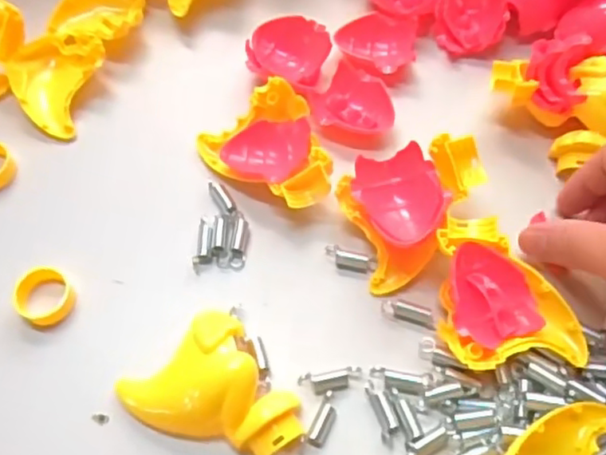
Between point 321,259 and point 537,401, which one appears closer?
point 537,401

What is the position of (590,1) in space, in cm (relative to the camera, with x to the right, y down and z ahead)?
(15.2, -12.0, 33.7)

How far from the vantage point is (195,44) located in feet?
1.212

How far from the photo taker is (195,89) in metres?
0.353

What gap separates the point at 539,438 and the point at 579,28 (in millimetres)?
216

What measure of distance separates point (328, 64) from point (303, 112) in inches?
1.65

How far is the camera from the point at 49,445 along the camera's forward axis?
0.269 metres

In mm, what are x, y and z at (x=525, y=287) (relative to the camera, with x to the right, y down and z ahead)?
(98, 26, 280)

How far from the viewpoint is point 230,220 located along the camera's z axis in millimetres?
308

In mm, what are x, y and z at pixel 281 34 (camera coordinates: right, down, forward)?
(-12, -108, 352)

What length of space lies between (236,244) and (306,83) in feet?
0.318

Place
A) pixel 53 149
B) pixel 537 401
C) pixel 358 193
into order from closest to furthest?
pixel 537 401 < pixel 358 193 < pixel 53 149

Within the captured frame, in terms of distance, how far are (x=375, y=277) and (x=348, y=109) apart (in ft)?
0.320

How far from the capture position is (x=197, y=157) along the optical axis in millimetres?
330

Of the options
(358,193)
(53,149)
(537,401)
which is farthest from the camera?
(53,149)

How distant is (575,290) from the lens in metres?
0.298

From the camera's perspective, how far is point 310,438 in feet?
0.869

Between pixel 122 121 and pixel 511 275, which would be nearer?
pixel 511 275

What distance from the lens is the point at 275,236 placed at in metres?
0.313

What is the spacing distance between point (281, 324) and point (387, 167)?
89 millimetres

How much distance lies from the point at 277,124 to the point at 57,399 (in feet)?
0.550

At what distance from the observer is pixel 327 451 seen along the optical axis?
266mm
